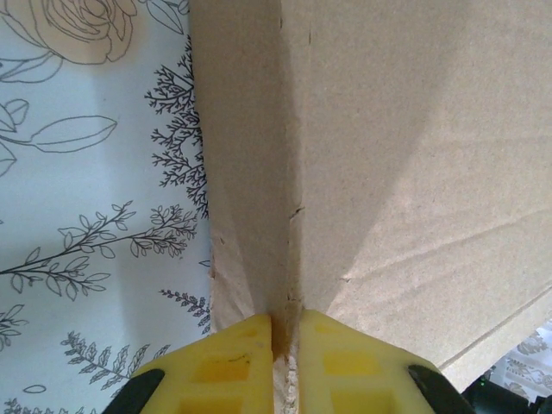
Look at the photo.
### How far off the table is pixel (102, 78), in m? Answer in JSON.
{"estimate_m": 0.000}

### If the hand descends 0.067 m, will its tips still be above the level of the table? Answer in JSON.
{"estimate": false}

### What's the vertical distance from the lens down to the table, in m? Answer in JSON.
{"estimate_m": 0.101}

